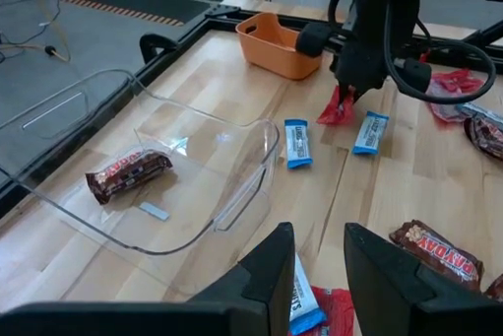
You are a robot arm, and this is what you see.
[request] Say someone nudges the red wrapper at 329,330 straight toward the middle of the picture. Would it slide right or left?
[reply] left
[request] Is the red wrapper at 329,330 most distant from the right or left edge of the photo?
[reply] left
